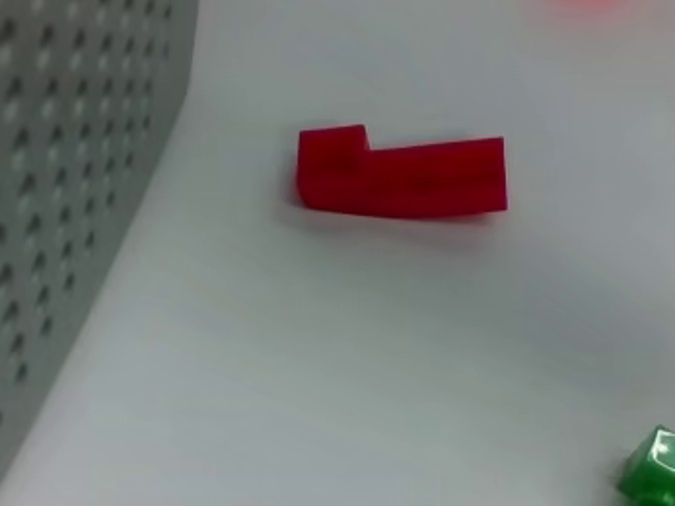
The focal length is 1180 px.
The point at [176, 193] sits 0.278 meters from the camera.
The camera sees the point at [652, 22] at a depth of 0.336 meters.
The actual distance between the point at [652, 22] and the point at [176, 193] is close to 0.145 meters.
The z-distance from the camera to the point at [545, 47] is 0.324 meters.
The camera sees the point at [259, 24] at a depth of 0.313 meters.
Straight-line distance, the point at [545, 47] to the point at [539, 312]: 0.084 meters.
